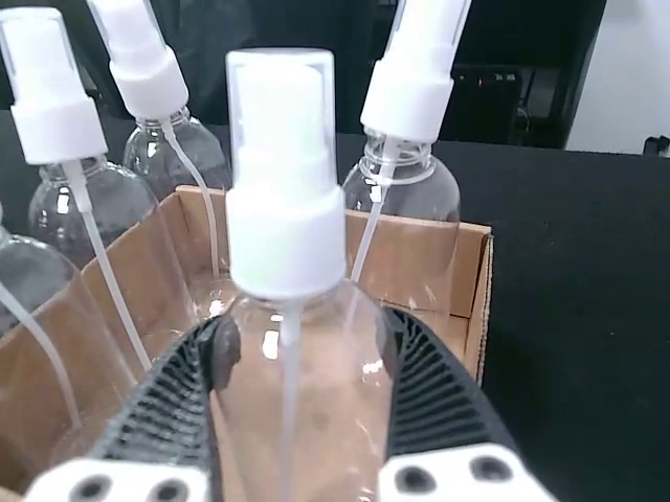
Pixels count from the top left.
whether the surface at [215, 259] is farther from the viewer than the surface at [63, 231]

yes

Which sits further from the lens, the surface at [513, 394] or the surface at [31, 27]?

the surface at [513, 394]

Seen from the camera, which is farther off, the surface at [550, 207] or the surface at [192, 200]?

the surface at [550, 207]

